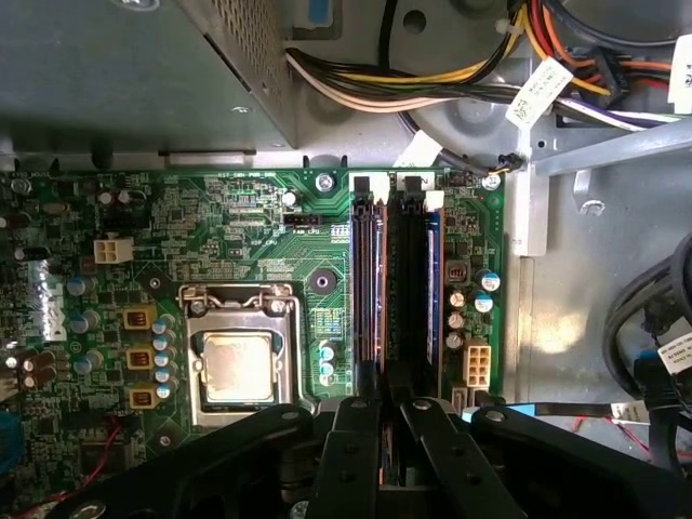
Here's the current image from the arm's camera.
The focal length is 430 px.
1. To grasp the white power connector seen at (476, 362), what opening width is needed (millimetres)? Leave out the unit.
12
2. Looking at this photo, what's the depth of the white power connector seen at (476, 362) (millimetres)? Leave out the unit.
184
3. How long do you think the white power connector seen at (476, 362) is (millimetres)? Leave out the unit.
20
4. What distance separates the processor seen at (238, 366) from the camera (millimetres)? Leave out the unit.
190
